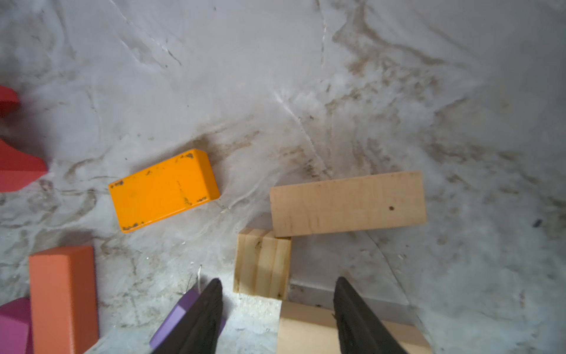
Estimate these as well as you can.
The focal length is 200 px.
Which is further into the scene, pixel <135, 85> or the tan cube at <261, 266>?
pixel <135, 85>
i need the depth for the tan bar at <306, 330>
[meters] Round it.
0.10
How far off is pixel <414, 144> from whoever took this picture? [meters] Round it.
0.11
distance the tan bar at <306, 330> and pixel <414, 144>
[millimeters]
109
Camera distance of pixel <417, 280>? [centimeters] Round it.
11
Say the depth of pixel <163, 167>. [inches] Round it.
4
